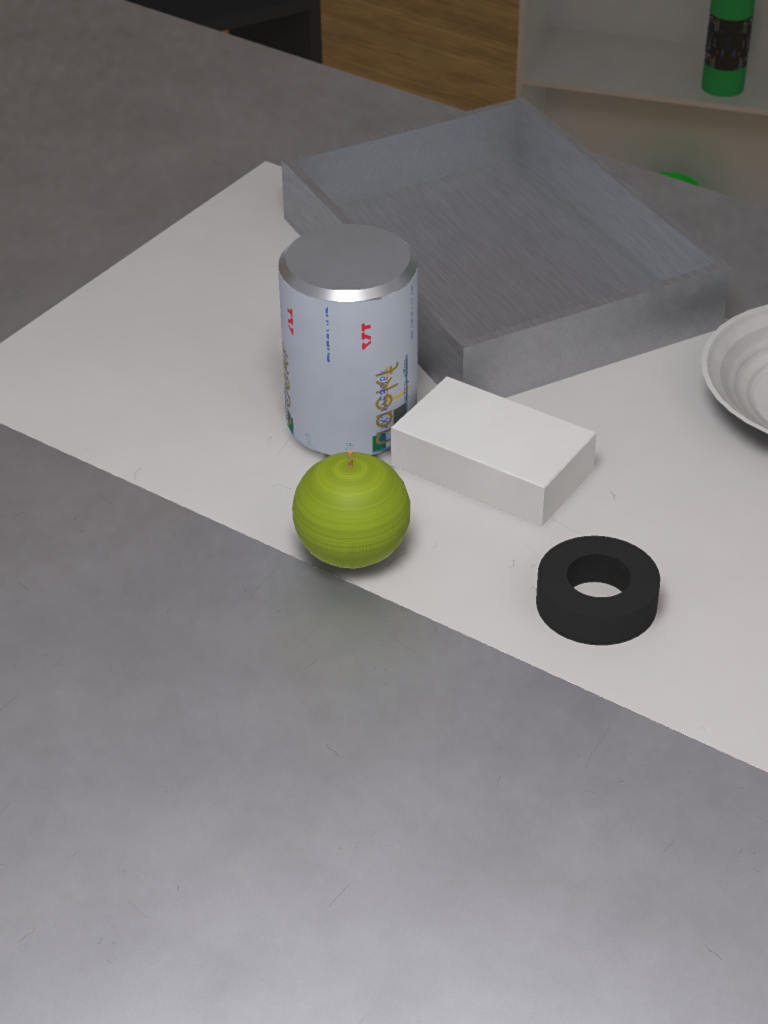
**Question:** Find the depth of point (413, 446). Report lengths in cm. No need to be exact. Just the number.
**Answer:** 100

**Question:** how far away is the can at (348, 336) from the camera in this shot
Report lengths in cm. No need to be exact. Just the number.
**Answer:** 97

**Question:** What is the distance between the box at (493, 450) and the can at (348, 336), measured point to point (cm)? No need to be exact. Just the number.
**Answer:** 10

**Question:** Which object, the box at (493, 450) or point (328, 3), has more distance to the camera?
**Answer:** point (328, 3)

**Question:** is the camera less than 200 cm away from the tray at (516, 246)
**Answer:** yes

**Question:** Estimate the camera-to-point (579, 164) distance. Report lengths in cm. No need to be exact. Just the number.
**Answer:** 120

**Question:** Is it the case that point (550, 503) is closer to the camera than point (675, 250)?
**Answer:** yes

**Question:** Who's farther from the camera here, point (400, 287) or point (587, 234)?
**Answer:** point (587, 234)

